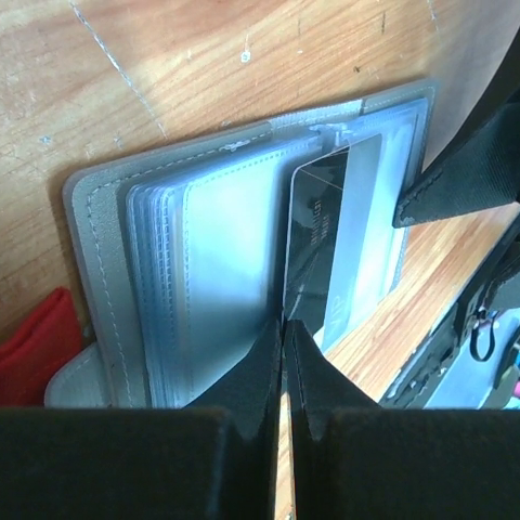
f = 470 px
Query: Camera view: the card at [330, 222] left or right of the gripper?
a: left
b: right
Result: b
